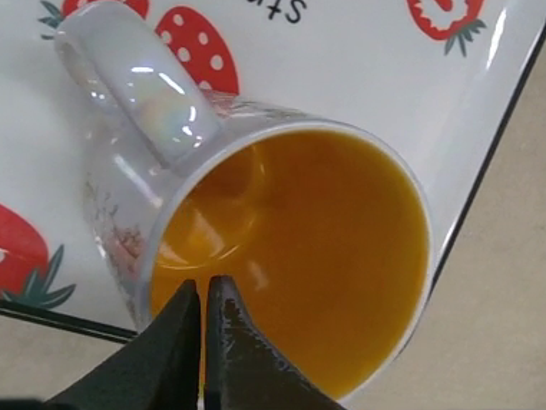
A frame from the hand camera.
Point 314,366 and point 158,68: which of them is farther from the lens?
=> point 314,366
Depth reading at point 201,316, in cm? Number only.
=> 12.5
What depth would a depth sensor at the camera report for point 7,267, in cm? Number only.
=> 24.9
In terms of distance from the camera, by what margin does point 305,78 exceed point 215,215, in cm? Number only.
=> 4.8
